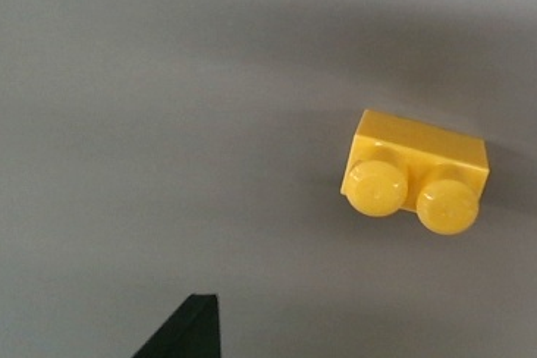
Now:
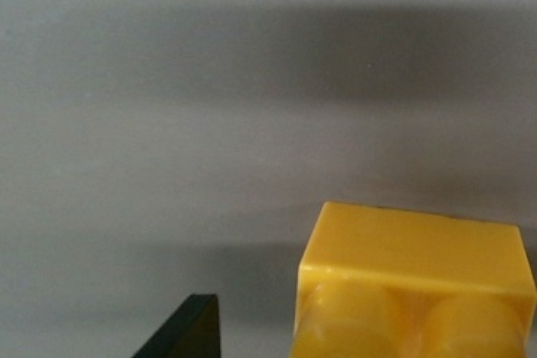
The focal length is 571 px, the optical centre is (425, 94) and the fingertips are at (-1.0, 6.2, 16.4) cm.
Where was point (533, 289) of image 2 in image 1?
[487, 169]
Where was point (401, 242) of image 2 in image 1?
[411, 135]
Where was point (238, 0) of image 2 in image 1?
out of view
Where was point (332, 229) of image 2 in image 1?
[371, 122]
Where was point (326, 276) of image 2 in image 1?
[368, 142]
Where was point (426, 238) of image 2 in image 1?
[426, 135]
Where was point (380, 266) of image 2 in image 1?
[399, 142]
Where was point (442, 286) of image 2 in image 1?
[434, 158]
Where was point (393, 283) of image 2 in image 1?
[406, 152]
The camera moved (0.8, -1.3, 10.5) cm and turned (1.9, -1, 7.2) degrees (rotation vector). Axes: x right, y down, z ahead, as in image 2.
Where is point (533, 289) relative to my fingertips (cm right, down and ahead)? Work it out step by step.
Same point in image 1: (487, 169)
Lens distortion: small
Without the rotation = (487, 169) rotated by (-1.9, 1, -7.2) degrees = (508, 179)
Parallax in y = 179 - 289 = -110 px
Pixels from centre = 179 - 94 = 85 px
Depth = (focal length · move down - pixels from centre · move ahead) / parallax = (571 · (-1.3) - 85 · 10.5) / (-110) = (-742.3 - 892.5) / (-110) = -1634.8 / (-110) = 14.9 cm
Right of the camera = (x - centre x) · depth / focal length = (533 - 425) · 14.9 / 571 = 2.8 cm
Down from the camera = (y - centre y) · depth / focal length = (289 - 94) · 14.9 / 571 = 5.1 cm
Offset = (right, down, depth) - fingertips = (2.8, 5.1, 14.9) - (-1.0, 6.2, 16.4) = (3.8, -1.1, -1.5) cm
Is that point where the fingertips would close? maybe
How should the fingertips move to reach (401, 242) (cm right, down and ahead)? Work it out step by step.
Same point in image 1: (411, 135)
Lens distortion: small
Without the rotation = (411, 135) rotated by (-1.9, 1, -7.2) degrees = (427, 155)
Parallax in y = 155 - 242 = -87 px
Pixels from centre = 155 - 94 = 61 px
Depth = (focal length · move down - pixels from centre · move ahead) / parallax = (571 · (-1.3) - 61 · 10.5) / (-87) = (-742.3 - 640.5) / (-87) = -1382.8 / (-87) = 15.9 cm
Right of the camera = (x - centre x) · depth / focal length = (401 - 425) · 15.9 / 571 = -0.7 cm
Down from the camera = (y - centre y) · depth / focal length = (242 - 94) · 15.9 / 571 = 4.1 cm
Offset = (right, down, depth) - fingertips = (-0.7, 4.1, 15.9) - (-1.0, 6.2, 16.4) = (0.3, -2.1, -0.5) cm
Is that point where the fingertips would close? no
